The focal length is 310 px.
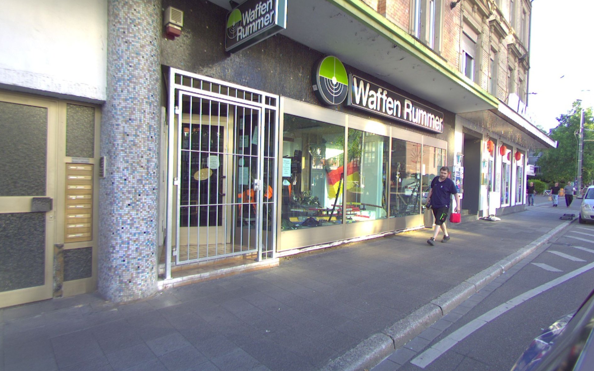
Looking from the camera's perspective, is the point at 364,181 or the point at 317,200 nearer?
the point at 317,200

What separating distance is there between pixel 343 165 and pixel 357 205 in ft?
3.91

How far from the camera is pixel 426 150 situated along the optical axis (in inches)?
420

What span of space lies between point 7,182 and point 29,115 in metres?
0.72

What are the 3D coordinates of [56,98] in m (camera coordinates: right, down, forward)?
(-2.73, -0.95, 3.51)

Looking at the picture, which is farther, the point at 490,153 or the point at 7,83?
the point at 490,153

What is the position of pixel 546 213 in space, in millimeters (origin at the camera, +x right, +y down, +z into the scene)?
(12494, 1336, 15871)

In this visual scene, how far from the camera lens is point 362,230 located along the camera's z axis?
678 cm

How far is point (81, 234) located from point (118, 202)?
75cm

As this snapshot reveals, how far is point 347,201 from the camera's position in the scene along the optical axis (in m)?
7.89

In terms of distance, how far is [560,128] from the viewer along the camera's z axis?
51.5m

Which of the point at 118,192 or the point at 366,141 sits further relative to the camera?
the point at 366,141

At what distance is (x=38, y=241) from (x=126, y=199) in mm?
1052

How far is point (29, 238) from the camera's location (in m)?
3.33

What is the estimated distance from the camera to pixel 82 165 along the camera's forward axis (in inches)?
146

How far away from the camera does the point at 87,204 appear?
374 centimetres

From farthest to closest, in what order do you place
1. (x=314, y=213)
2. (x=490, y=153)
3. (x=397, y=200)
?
(x=490, y=153), (x=397, y=200), (x=314, y=213)

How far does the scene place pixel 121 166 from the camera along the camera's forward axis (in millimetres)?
3453

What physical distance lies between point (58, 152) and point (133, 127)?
0.92 meters

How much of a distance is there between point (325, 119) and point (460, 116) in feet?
23.5

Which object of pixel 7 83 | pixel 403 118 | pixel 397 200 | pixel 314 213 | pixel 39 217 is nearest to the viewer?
pixel 7 83

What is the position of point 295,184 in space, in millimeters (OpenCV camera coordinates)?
(-29, -17, 7557)

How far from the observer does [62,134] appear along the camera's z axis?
354cm
